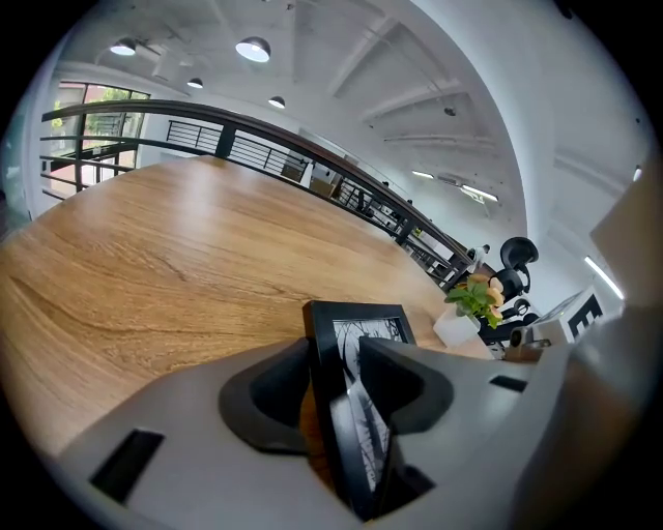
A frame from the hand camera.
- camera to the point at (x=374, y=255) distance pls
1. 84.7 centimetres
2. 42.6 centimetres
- 2
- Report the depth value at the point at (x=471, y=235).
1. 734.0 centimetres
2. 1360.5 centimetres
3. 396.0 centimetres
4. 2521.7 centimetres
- 3
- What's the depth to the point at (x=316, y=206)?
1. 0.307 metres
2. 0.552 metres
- 2
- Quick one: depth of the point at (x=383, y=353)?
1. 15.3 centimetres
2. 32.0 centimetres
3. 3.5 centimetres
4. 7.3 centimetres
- 4
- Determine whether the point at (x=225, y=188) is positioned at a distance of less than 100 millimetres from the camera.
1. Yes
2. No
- 2
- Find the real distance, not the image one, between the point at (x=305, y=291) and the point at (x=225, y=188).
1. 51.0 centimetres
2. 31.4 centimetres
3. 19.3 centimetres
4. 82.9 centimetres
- 2
